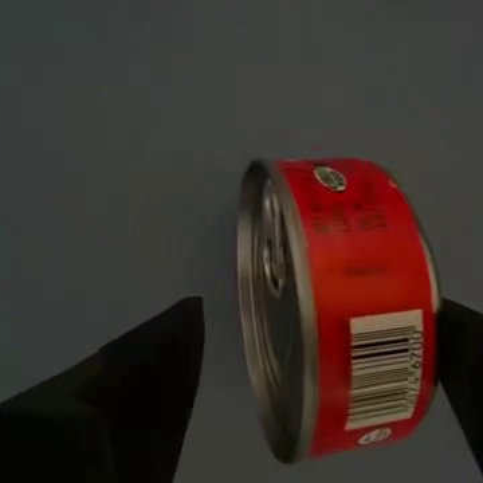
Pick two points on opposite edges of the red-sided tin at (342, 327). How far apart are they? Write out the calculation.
Physical size: about 6.4 cm
Endpoints: (321, 160), (358, 446)
Size in pixels = sqrt((358 - 321)^2 + (446 - 160)^2) = 288 px
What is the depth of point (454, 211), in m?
0.188
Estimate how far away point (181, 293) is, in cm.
16.3
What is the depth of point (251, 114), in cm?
17.0
